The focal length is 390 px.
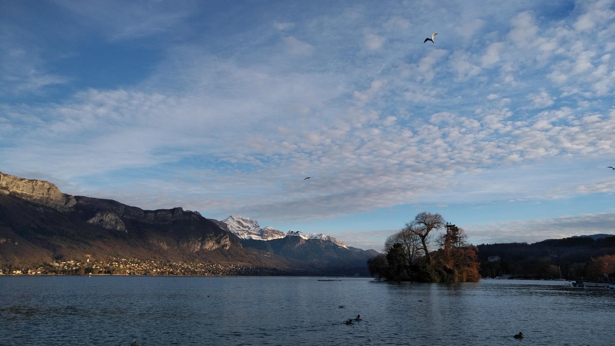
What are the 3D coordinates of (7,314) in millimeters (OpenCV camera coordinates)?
(-35775, 16866, 46625)

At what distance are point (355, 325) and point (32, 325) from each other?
105 ft

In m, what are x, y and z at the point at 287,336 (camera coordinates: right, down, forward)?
(-1.66, 13.51, 32.19)

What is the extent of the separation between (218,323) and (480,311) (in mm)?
31917

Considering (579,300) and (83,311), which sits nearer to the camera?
(83,311)

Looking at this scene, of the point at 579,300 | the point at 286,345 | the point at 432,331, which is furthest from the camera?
the point at 579,300

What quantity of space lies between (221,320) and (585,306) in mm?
52214

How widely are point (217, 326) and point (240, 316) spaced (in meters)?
7.96

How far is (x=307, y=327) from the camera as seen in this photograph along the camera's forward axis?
37.2 metres

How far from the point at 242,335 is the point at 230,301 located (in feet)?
121

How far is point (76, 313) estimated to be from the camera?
48.8 metres

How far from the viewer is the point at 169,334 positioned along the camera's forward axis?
113 feet

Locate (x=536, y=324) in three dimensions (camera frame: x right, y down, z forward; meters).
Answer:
(23.00, 15.23, 39.31)

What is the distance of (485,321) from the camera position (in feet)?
132

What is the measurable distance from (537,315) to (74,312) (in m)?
57.3

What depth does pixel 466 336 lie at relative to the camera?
32219 millimetres

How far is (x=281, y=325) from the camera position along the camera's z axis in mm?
38344

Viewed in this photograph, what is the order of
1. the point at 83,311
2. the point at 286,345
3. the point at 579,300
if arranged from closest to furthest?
the point at 286,345 → the point at 83,311 → the point at 579,300

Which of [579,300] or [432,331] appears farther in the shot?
[579,300]

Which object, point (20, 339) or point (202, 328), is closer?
point (20, 339)

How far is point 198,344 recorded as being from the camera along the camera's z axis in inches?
1178

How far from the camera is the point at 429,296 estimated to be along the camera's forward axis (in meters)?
68.4

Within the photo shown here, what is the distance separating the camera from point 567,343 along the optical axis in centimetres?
2978
